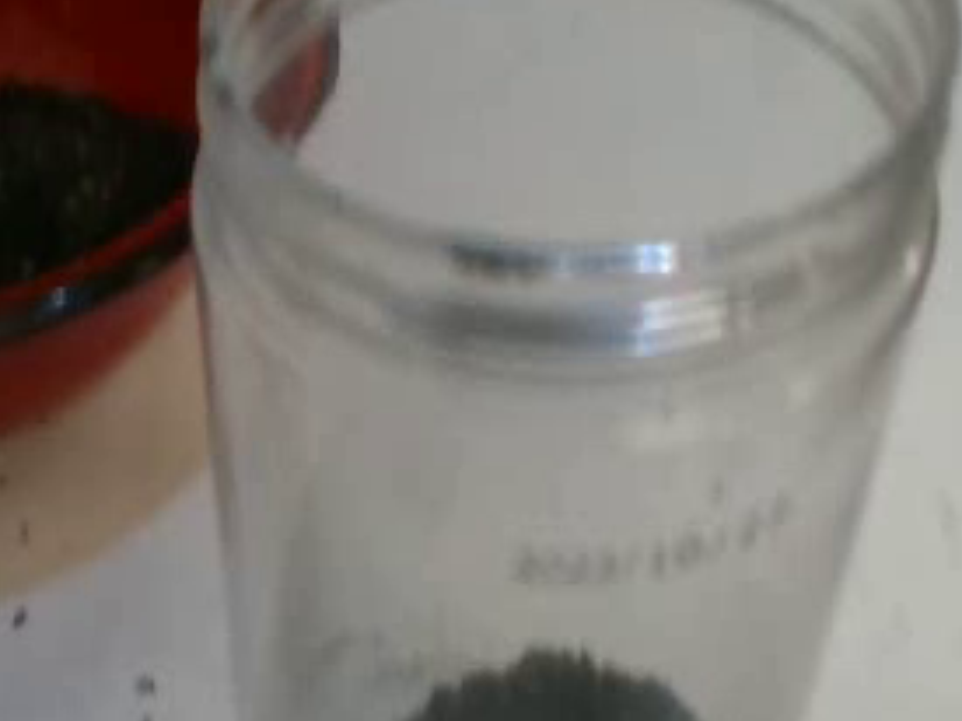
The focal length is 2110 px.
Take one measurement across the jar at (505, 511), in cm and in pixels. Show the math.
Actual size ≈ 5.9 cm
Endpoints: (218, 480), (847, 549)
Apparent size = √((847 − 218)² + (549 − 480)²) = 633 px
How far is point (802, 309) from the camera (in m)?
0.165
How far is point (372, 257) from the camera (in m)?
0.164
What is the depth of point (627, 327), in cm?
16.2
